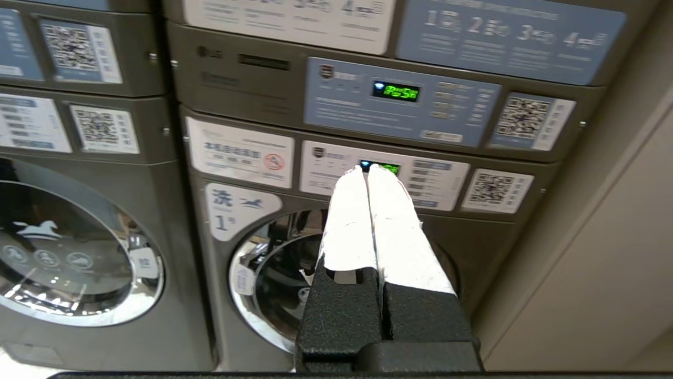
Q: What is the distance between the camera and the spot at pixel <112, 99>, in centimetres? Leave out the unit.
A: 58.6
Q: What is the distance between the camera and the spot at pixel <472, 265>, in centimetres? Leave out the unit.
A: 74.9
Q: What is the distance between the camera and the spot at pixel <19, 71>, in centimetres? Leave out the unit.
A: 55.1
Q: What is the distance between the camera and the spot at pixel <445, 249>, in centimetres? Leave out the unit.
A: 71.7
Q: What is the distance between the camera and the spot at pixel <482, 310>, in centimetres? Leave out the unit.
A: 89.6
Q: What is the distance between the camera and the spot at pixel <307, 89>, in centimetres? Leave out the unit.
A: 52.3
